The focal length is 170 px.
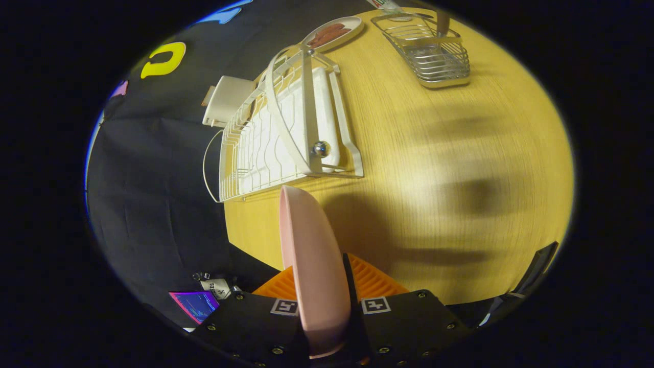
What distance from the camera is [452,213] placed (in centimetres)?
12.8

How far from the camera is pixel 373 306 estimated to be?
0.197ft

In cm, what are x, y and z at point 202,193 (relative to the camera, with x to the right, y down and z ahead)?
(-82.0, 2.3, 82.1)

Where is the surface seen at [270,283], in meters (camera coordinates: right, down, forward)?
(-0.040, 0.068, 0.086)

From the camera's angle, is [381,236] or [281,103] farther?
[281,103]

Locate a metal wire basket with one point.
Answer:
(429, 51)

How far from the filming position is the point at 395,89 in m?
0.17

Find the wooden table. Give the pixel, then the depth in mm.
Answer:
(449, 194), 131 mm

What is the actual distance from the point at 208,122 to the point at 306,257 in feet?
1.93

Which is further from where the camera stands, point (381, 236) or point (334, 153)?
point (334, 153)

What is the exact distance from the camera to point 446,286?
0.12 m

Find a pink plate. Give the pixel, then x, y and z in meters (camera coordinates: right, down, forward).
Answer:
(311, 265), at (-0.010, 0.043, 0.076)

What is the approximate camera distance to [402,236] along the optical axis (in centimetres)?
16.0

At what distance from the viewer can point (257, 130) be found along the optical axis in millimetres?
397

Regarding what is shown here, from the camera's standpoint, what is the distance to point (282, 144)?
31.0cm

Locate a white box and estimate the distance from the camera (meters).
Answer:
(227, 99), 0.389 meters

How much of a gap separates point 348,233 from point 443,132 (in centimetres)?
17.5

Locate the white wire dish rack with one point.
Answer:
(286, 133)

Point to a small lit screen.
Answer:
[196,304]

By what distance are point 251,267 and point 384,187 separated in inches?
47.62

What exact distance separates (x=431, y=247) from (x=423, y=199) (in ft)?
0.19

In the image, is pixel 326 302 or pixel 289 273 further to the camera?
pixel 289 273

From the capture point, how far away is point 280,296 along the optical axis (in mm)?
74
